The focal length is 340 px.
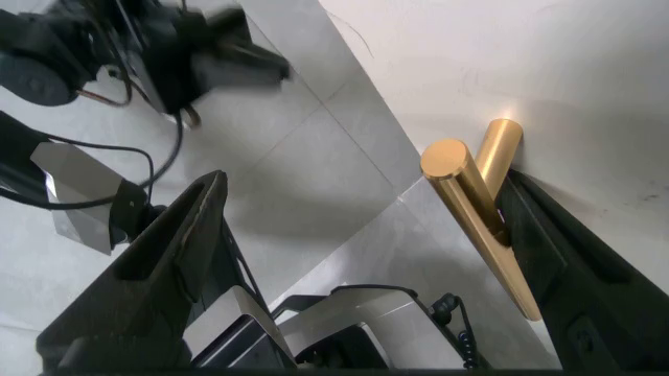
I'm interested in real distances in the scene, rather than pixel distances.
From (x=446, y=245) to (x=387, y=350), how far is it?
1.446 ft

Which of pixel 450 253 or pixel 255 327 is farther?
pixel 450 253

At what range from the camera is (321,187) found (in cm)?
98.5

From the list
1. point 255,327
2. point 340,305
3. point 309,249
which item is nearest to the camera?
point 255,327

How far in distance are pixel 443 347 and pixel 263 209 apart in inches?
21.65

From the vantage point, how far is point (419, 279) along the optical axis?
103.4 centimetres

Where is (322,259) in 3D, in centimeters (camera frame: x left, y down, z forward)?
(4.5, 24.4, 117.2)

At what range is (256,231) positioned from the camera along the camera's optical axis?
97.3cm

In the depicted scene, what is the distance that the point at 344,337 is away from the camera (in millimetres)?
742

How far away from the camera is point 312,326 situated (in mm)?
789

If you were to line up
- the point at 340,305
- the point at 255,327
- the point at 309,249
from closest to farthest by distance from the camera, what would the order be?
the point at 255,327 < the point at 340,305 < the point at 309,249

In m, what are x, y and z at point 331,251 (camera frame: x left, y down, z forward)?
(0.013, 0.214, 1.164)

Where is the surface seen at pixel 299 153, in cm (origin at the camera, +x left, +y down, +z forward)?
(9.3, -8.9, 88.4)

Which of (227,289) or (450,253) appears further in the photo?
(450,253)

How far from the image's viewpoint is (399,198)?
1192 mm

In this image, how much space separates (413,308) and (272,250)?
0.487m

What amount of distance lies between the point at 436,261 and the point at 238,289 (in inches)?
26.94

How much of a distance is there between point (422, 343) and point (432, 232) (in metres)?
0.461

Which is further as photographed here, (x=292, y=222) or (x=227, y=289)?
(x=292, y=222)

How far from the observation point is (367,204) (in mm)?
1103

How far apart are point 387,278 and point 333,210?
275 millimetres

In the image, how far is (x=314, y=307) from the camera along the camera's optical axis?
2.684 feet

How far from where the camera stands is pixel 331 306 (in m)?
0.797
